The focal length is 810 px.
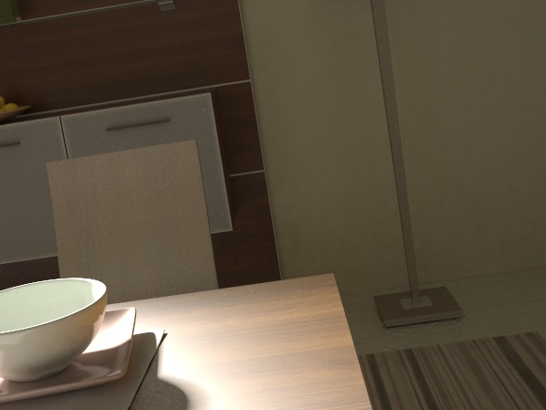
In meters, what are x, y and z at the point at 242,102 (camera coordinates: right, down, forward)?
(-0.13, -0.45, 3.53)

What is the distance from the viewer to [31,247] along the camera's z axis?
130 inches

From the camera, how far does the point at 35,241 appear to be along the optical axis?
10.8 ft

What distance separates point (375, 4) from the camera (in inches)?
125

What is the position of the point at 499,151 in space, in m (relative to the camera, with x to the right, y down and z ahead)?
(1.00, -0.24, 3.63)

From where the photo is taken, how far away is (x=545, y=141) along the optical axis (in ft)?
11.9

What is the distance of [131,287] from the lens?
1835 millimetres

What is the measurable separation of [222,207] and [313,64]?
78 centimetres

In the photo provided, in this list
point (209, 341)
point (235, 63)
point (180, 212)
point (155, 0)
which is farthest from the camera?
point (235, 63)

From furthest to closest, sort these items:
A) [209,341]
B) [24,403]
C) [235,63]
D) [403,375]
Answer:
1. [235,63]
2. [403,375]
3. [209,341]
4. [24,403]

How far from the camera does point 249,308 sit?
4.44 ft

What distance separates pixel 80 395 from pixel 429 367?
1996 mm

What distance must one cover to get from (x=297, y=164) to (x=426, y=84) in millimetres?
669

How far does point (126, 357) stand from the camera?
1.11 m

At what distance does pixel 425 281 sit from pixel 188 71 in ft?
4.71

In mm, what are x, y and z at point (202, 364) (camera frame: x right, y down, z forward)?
(-100, 224, 1147)

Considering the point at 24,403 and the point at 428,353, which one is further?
the point at 428,353

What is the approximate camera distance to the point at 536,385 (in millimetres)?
2646

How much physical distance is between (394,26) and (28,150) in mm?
1640

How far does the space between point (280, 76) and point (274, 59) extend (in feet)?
0.25

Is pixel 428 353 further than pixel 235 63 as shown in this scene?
No

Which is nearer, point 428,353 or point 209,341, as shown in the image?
point 209,341

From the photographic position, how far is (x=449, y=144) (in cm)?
362
